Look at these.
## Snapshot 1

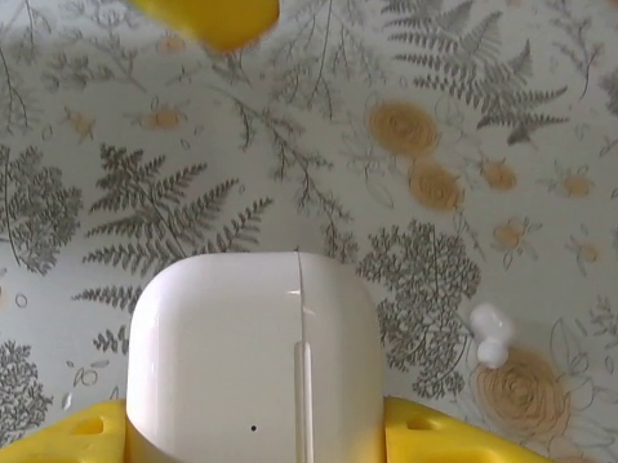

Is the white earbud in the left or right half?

Right

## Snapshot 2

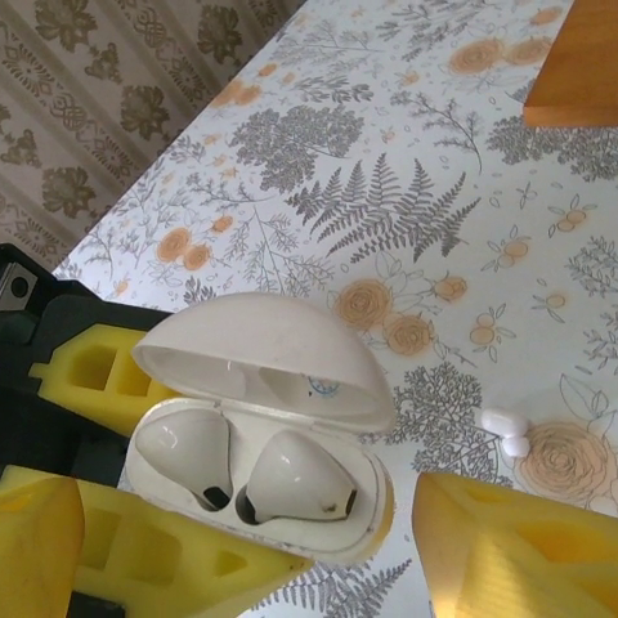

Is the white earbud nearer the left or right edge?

Left

